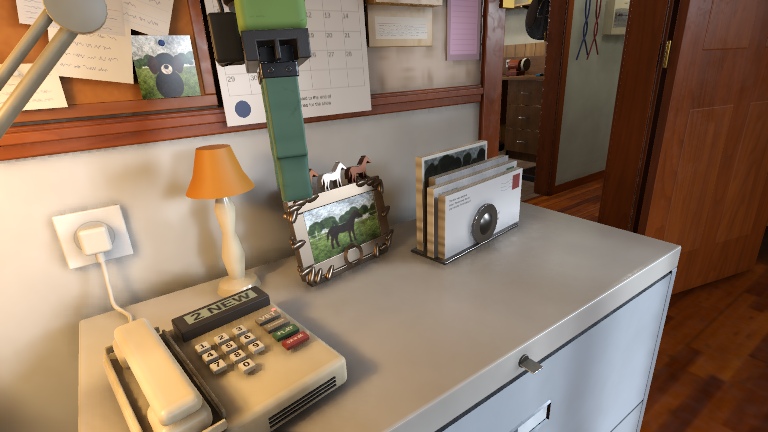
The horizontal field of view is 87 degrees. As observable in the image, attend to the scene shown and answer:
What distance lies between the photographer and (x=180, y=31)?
605 millimetres

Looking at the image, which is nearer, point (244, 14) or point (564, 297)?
point (244, 14)

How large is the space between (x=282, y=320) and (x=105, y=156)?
36.9 cm

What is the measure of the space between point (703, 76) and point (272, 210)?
1.647 meters

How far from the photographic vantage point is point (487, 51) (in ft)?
3.166

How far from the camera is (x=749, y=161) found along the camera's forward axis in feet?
5.778

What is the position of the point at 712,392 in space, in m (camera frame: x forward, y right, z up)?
(1.338, 1.077, -0.579)

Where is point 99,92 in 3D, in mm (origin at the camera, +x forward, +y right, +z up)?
(569, -396, 172)

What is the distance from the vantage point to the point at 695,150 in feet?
5.284

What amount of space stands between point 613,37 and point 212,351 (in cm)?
380.4

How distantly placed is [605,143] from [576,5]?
1269 mm

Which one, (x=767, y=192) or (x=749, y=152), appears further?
(x=767, y=192)

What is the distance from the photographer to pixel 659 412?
127.3 centimetres

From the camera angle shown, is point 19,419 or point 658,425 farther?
point 658,425

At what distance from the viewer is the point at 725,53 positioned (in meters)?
1.508

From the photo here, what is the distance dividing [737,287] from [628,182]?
0.857 metres

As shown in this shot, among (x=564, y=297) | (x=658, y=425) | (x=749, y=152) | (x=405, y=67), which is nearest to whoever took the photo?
(x=564, y=297)

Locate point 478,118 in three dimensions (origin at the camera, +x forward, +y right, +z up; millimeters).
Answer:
(1028, 238, 246)

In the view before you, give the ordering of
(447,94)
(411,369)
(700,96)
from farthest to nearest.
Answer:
(700,96) → (447,94) → (411,369)

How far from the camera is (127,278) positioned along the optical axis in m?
0.660

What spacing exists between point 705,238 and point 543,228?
1.464 m

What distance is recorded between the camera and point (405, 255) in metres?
0.768

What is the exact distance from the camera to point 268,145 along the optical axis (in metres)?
0.737
